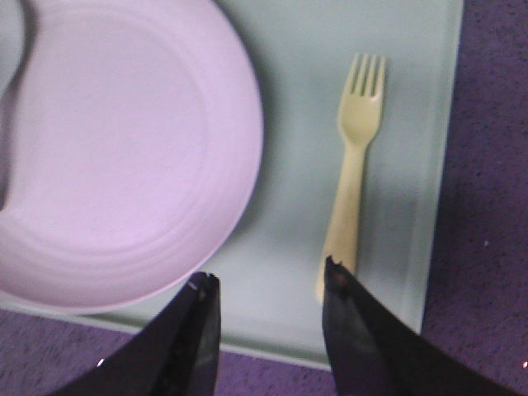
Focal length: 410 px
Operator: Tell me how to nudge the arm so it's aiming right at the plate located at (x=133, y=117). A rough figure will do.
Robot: 9 cm to the left; 2 cm up.
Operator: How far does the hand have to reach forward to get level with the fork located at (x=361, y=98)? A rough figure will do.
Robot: Approx. 16 cm.
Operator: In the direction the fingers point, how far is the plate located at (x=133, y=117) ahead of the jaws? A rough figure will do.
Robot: Approx. 16 cm.
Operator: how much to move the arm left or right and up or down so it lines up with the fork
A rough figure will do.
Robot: 6 cm to the right; 3 cm up.
